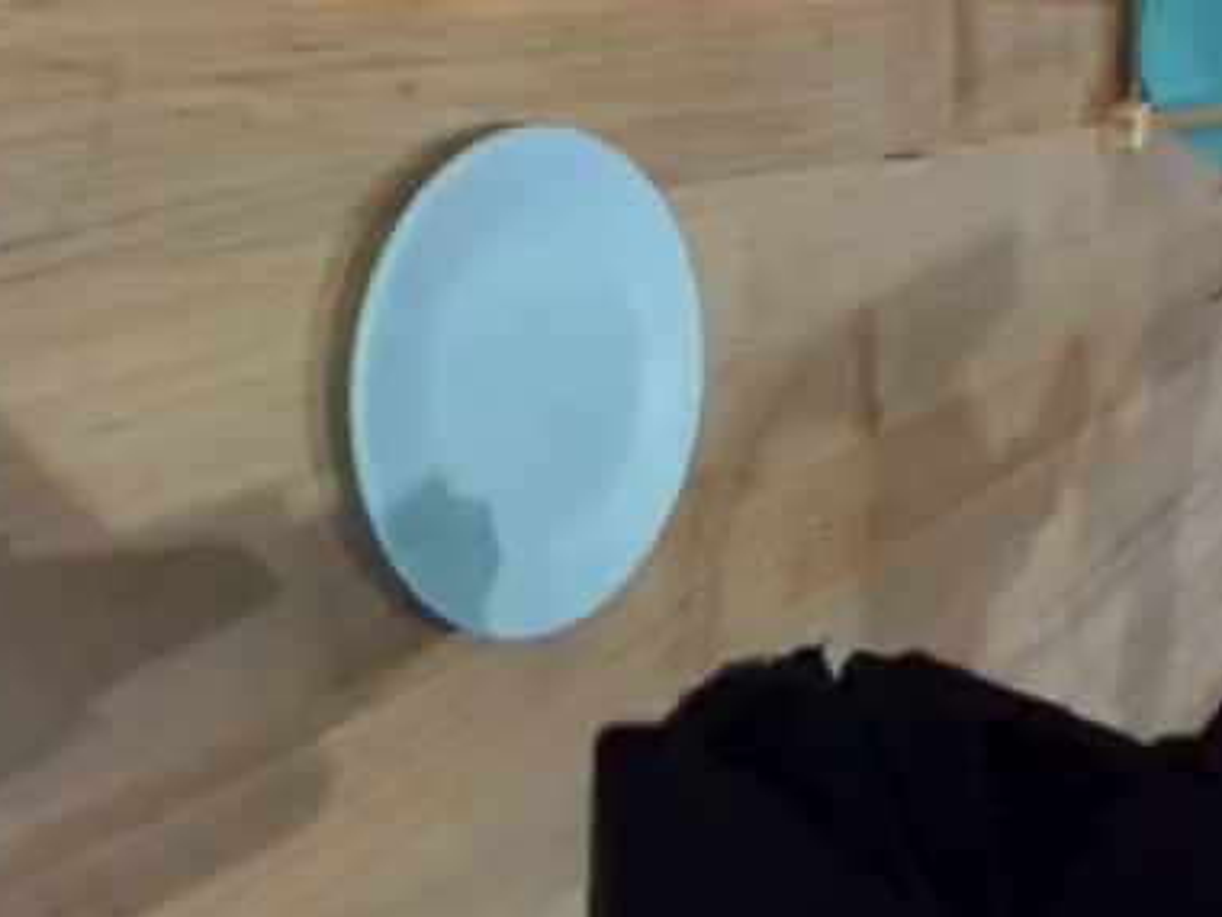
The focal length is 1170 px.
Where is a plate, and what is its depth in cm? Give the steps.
Location: (528, 374)
Edges: (512, 127), (512, 638)
Apparent span = 638 - 127 = 511 px
Real span ~ 11.3 cm
Distance = focal length * real span / apparent span = 1170 * 11.3 / 511 = 25.9 cm
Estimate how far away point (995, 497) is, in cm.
49.6
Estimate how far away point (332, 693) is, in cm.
24.9
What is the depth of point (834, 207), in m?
0.36
